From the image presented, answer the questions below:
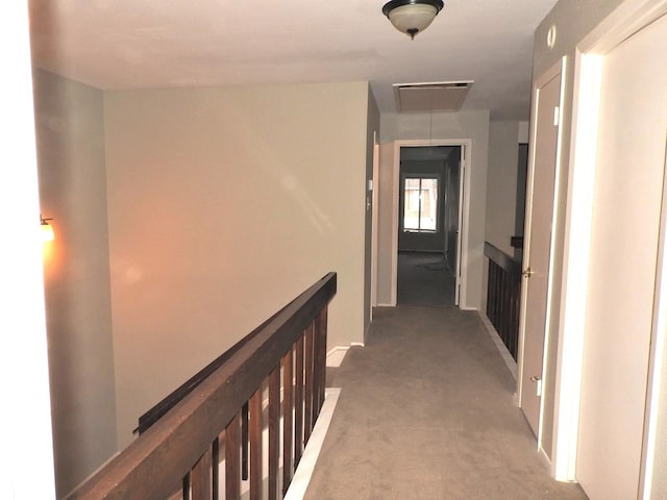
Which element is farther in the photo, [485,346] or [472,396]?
[485,346]

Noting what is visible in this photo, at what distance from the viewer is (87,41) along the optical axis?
3.05m

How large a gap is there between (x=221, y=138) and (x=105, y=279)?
6.02 ft

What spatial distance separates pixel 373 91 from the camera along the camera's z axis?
4324 mm

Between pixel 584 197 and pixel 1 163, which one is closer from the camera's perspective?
pixel 1 163

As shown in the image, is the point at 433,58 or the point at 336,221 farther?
the point at 336,221

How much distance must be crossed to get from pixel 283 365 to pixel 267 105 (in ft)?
9.19

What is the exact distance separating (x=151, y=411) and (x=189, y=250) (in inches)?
64.2

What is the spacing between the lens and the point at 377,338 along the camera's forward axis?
4402 mm

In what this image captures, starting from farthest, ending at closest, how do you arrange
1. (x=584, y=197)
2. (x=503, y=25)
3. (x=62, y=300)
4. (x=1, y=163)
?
(x=62, y=300), (x=503, y=25), (x=584, y=197), (x=1, y=163)

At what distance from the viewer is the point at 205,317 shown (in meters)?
4.50

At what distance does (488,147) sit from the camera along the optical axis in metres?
5.48

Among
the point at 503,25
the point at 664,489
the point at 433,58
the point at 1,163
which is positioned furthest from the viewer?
the point at 433,58

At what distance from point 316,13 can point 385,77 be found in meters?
1.41

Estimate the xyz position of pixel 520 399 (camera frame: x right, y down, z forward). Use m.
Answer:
(1.19, 0.95, 2.91)

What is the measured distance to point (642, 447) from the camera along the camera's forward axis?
1.55 metres

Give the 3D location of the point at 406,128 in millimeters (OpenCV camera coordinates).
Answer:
(883, -1459, 5473)

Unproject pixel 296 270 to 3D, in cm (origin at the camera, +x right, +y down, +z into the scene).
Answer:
(-35, 19, 429)

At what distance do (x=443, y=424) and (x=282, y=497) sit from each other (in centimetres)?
108

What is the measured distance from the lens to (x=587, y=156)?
2.06 meters

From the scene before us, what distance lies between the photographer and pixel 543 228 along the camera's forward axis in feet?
8.19

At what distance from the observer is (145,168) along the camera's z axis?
4.44 meters

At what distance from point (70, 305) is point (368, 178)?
2.95 meters
